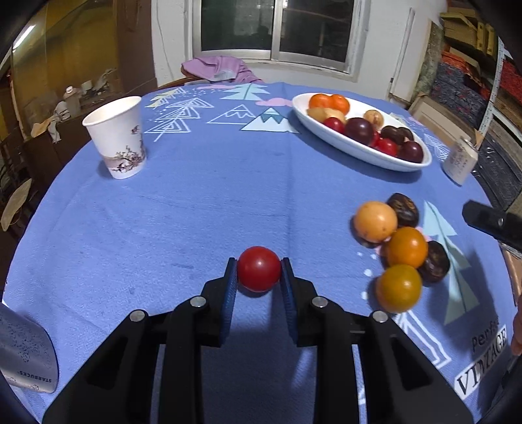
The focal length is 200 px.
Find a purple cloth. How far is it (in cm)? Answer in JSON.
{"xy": [219, 67], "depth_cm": 81.5}
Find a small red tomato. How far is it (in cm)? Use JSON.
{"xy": [258, 268], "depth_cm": 10.9}
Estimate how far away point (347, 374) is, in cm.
4.0
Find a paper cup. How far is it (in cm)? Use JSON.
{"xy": [117, 137], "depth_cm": 16.0}
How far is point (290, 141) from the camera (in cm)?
26.1
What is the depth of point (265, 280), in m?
0.11
